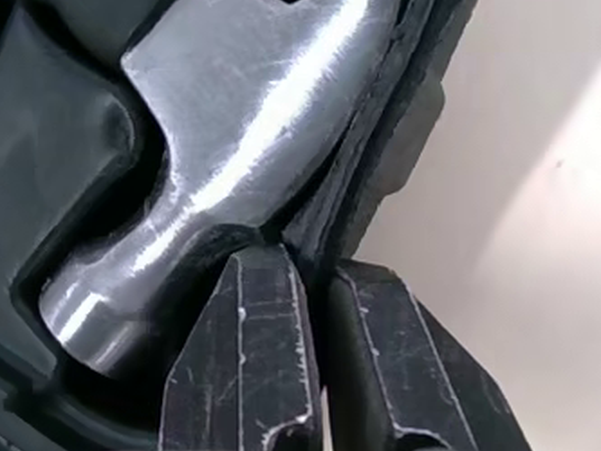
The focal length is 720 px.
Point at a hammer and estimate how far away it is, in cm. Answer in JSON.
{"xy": [249, 78], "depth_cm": 9.8}
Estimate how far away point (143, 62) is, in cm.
10.7
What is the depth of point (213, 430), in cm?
6.5
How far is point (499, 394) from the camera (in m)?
0.07
